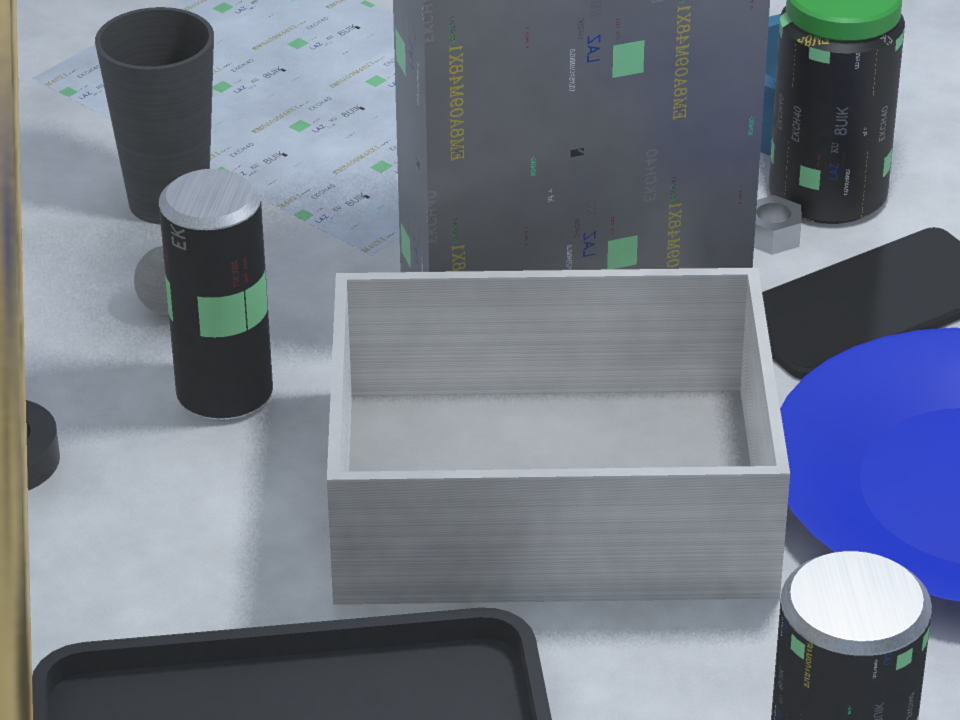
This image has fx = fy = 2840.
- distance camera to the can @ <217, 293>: 1.48 m.
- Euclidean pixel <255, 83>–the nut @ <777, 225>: 0.37 m.
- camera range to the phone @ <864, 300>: 1.61 m.
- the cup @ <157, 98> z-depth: 1.62 m.
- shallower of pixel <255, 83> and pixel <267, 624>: Pixel <267, 624>.
